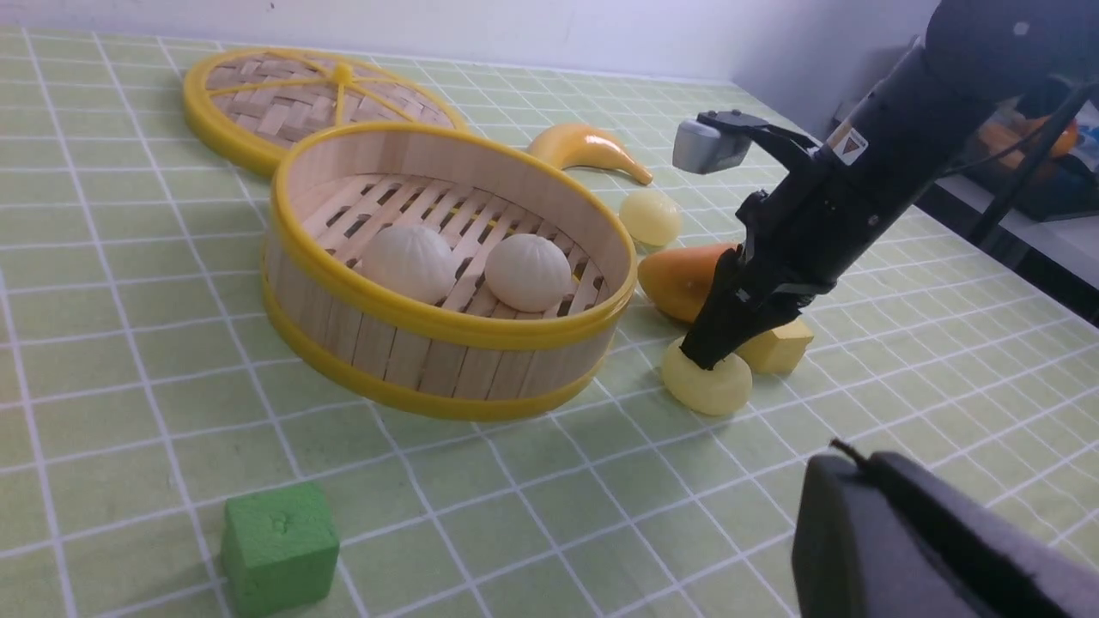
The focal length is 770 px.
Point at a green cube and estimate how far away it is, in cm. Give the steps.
Pixel: (280, 543)
Opposite edges: (223, 564), (336, 532)
Size in pixels = sqrt((336 - 223)**2 + (564 - 532)**2) = 117 px
True size ~ 4.5 cm
Distance from the camera = focal length * true size / size in pixels = 770 * 4.5 / 117 = 29.6 cm
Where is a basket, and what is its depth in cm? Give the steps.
Pixel: (459, 359)
Opposite edges: (272, 215), (612, 333)
Size in pixels = sqrt((612 - 272)**2 + (333 - 215)**2) = 360 px
True size ~ 19.6 cm
Distance from the camera = focal length * true size / size in pixels = 770 * 19.6 / 360 = 41.9 cm
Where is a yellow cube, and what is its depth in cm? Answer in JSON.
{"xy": [773, 353], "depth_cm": 55.0}
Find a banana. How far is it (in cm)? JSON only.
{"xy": [573, 144], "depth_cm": 69.1}
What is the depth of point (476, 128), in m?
0.73
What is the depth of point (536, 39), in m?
0.90
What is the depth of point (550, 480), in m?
0.41
